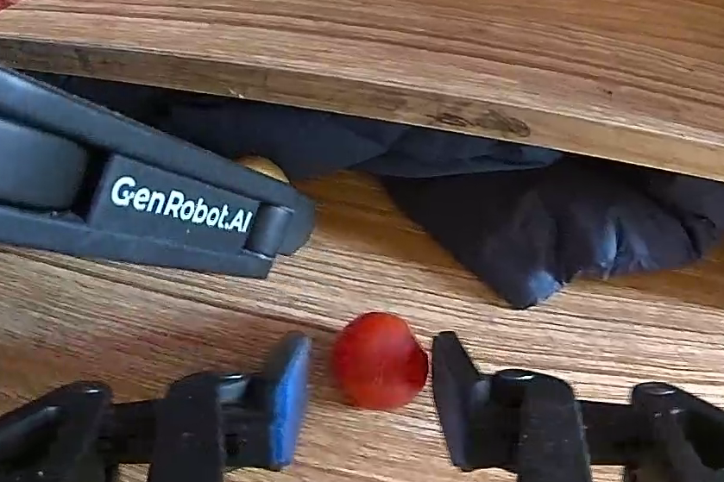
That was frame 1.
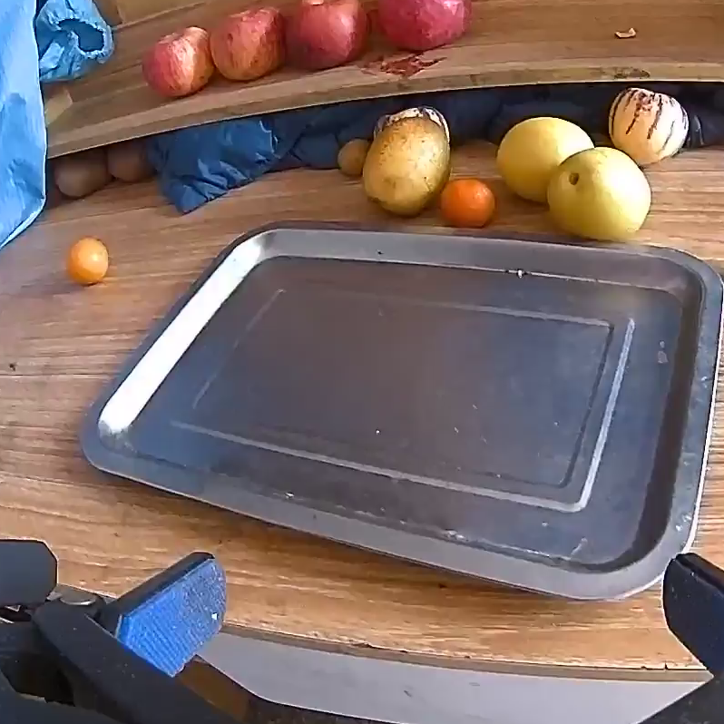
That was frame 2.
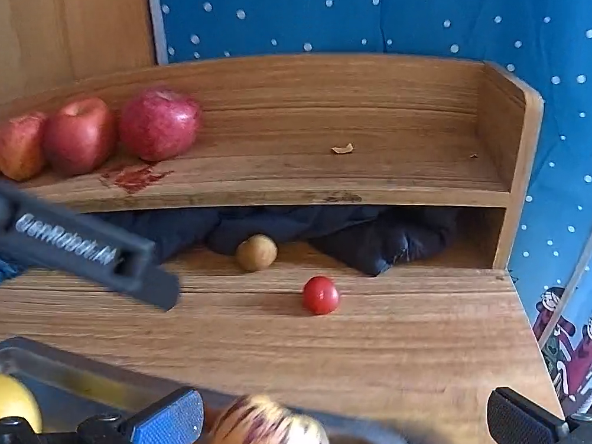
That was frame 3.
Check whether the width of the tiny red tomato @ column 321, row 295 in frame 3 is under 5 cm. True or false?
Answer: true
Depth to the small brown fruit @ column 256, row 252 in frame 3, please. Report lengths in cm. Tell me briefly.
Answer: Estimated at 31.6 cm.
